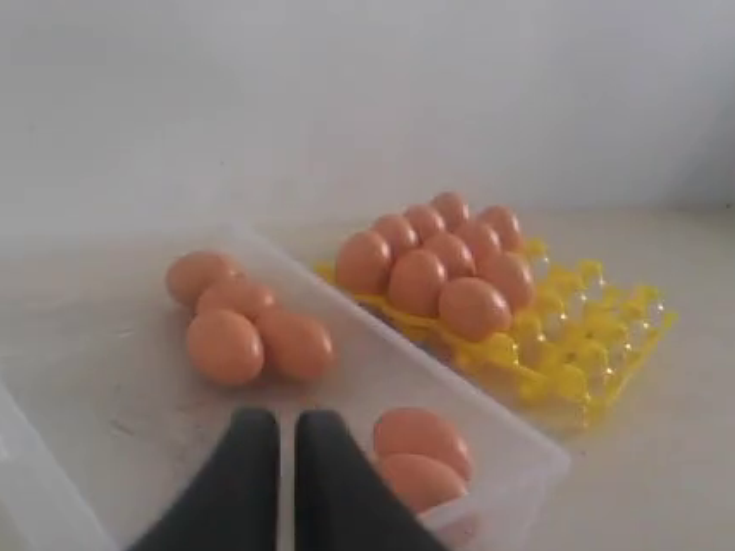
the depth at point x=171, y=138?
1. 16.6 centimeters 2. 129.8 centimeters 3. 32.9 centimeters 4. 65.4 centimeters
4
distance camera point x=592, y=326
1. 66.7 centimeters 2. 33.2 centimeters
1
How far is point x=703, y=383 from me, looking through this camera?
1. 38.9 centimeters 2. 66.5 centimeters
2
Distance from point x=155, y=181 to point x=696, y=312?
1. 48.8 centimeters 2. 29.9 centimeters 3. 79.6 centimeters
1
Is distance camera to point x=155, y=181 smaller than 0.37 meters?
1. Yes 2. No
2
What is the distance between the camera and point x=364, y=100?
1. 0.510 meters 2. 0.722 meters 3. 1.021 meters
2
